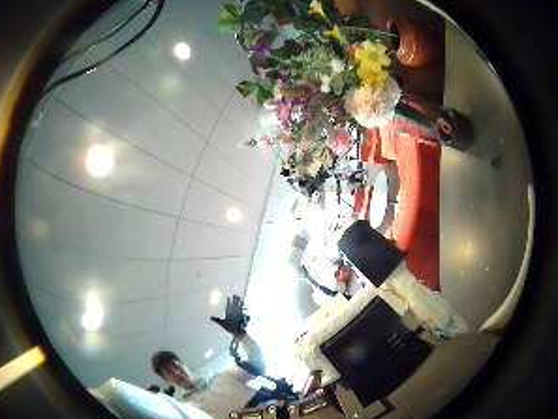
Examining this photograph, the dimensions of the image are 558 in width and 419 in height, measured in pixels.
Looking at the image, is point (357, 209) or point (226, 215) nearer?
point (226, 215)

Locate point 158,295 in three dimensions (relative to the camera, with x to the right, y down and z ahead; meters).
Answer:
(-1.485, 1.092, 1.219)

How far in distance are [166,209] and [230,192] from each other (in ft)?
3.732

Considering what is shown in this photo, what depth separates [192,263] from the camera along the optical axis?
68.89 inches

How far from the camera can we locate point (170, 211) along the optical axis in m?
1.395

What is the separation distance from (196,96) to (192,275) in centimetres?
248.9

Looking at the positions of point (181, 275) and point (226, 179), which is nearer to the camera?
point (181, 275)

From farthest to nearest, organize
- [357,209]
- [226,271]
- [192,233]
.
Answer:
[357,209] > [226,271] > [192,233]

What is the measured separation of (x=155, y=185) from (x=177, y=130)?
0.690 meters

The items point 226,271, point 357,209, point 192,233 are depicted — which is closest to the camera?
point 192,233

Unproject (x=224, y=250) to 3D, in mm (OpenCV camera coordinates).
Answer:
(-966, 741, 2370)

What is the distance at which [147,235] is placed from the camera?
1145mm

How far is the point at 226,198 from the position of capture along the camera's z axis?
227.7cm

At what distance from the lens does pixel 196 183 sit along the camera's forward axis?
1.697 m

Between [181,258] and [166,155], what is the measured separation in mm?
1303

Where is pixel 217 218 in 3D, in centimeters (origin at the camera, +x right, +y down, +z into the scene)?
(-98.6, 15.3, 213.8)

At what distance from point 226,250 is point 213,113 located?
2.272 metres

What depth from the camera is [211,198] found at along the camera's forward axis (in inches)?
77.85

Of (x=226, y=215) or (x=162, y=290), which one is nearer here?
(x=162, y=290)

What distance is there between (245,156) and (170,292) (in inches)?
100.40

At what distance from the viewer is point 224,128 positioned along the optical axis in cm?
196.2

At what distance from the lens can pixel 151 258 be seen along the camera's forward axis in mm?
1183

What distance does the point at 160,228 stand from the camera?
1.297 metres
